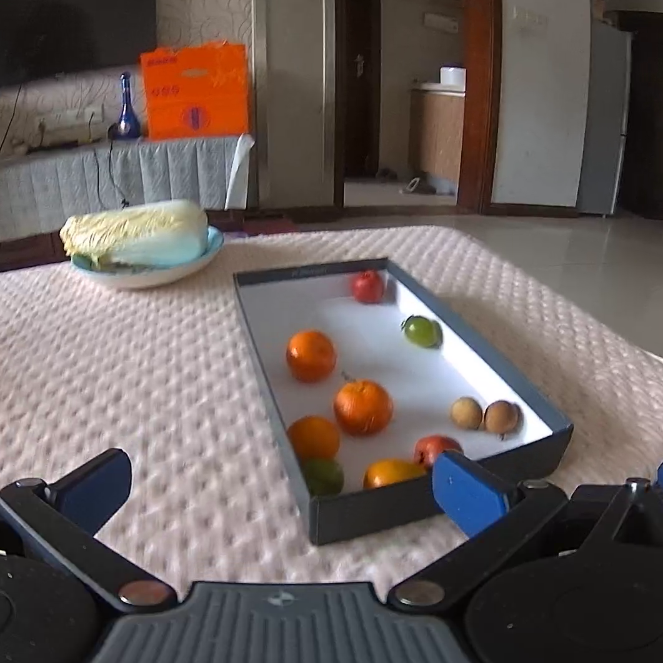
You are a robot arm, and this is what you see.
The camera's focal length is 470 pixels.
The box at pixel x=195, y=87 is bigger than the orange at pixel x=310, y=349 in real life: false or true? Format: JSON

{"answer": "true"}

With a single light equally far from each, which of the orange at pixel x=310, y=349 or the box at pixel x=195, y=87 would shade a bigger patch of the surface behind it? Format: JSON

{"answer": "the box"}

